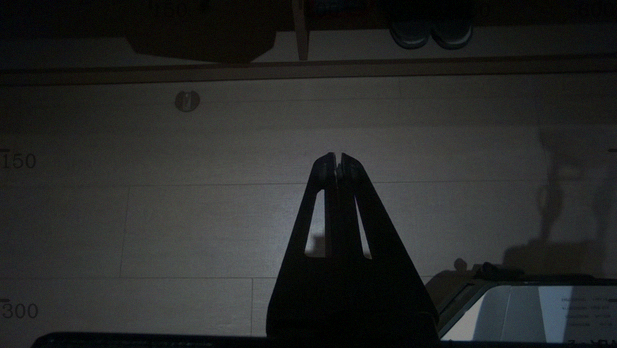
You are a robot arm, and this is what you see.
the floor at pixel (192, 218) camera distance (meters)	0.68
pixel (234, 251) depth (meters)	0.67
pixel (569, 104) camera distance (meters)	0.71
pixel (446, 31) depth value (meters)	0.64
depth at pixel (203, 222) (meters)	0.68
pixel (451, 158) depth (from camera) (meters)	0.69
